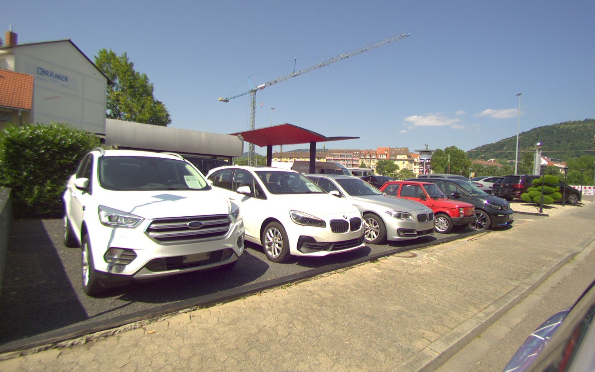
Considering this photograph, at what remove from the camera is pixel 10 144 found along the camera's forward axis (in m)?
7.34

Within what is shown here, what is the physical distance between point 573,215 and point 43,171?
1970 centimetres

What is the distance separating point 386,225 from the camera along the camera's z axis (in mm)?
6334

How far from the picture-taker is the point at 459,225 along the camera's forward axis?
8978mm

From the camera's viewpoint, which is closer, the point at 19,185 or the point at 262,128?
the point at 19,185

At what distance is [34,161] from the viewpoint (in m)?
7.63

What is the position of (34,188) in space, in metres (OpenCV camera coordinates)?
(-6.40, 0.14, 7.60)

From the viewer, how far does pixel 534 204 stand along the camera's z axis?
1651 centimetres

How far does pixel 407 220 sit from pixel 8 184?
939cm

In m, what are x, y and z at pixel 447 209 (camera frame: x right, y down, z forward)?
(4.06, 0.69, 8.15)

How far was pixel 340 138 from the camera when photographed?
23340mm

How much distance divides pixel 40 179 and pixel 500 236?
12074mm

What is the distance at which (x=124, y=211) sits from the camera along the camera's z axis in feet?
10.5

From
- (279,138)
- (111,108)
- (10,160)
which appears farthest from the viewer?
(111,108)

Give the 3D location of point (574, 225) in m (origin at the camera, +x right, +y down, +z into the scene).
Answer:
(9.77, 1.43, 10.70)

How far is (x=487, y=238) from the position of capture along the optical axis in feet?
25.9

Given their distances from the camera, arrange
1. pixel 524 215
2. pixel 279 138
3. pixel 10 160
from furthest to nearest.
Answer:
pixel 279 138, pixel 524 215, pixel 10 160

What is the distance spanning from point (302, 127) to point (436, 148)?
2069cm

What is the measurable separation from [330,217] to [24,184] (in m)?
7.64

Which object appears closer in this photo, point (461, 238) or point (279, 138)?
point (461, 238)

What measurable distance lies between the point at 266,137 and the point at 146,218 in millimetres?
20423

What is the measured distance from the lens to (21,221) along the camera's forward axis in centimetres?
736

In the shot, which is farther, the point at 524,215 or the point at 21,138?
the point at 524,215
